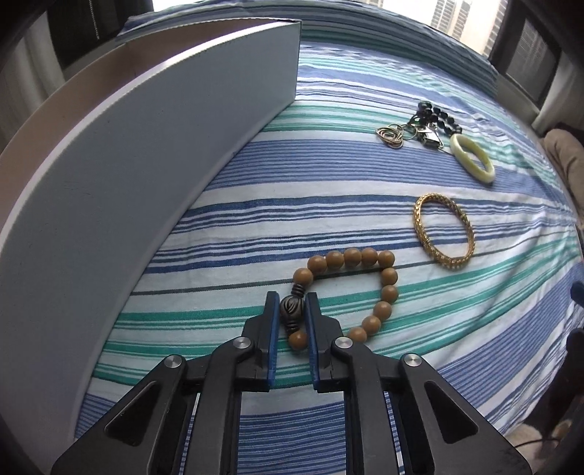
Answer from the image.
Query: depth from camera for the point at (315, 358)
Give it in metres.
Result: Roughly 0.073 m from the viewpoint.
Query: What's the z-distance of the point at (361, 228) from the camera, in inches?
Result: Close to 6.0 in.
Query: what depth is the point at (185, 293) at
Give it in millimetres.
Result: Roughly 125 mm from the viewpoint.
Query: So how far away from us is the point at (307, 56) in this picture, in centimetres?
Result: That's 30.8 cm.
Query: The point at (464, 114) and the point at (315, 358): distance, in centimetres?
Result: roughly 46.5 cm
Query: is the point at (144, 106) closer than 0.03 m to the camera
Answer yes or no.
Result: no
